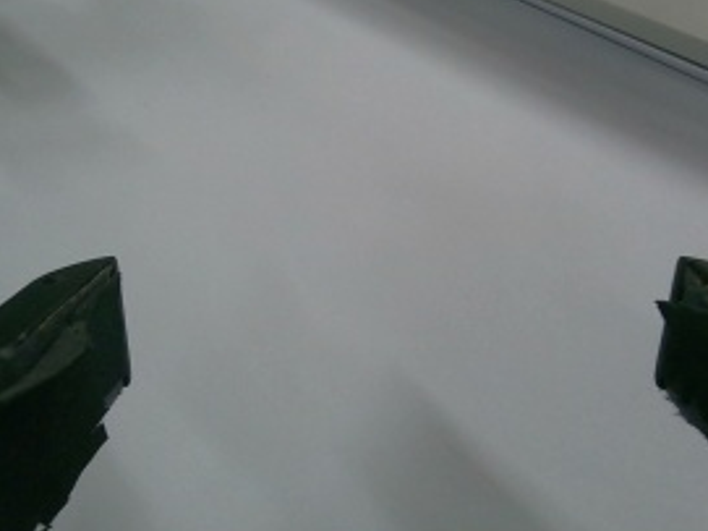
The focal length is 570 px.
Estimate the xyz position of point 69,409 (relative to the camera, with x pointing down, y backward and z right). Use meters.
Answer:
(0.018, -0.072, -0.037)

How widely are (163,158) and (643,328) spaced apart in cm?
17.8

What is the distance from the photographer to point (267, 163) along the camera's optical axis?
0.705 feet

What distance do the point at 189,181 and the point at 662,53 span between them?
0.196 metres

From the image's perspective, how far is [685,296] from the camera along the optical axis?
0.086m

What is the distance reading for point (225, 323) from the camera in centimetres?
17.6

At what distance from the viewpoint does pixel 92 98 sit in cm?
24.4

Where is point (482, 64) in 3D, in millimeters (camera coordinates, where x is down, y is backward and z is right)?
(-87, -243, 55)

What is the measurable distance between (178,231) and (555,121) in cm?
14.8

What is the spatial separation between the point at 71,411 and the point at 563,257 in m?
0.152

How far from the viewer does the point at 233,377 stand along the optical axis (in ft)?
0.540

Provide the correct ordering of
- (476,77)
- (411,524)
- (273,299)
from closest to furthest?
(411,524), (273,299), (476,77)

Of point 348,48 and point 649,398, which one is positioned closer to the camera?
point 649,398

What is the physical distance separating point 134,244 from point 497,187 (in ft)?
0.424

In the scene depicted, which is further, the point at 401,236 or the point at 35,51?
the point at 35,51

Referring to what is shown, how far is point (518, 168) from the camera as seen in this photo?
0.206m

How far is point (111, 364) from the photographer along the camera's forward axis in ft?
0.268

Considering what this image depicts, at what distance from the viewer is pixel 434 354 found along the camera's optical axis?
0.544ft

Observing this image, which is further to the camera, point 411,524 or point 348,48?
point 348,48

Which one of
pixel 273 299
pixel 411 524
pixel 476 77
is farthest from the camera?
pixel 476 77

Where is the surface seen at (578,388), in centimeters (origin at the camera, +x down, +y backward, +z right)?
(3.4, -15.8, 6.1)

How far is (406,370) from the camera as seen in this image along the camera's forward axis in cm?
16.3

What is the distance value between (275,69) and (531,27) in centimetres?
11.7
